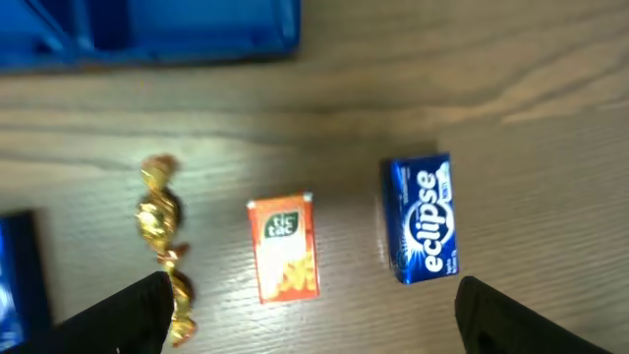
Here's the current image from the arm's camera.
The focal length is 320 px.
### Suppose a caption reads 'the blue pack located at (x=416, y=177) appears on the right side of the gold candy located at (x=158, y=207)'. Is the caption in error?
no

### A mislabeled point sits on the blue pack although it was supposed to mark the gold candy located at (x=158, y=207). Is the mistake an offset to the right or left?
right

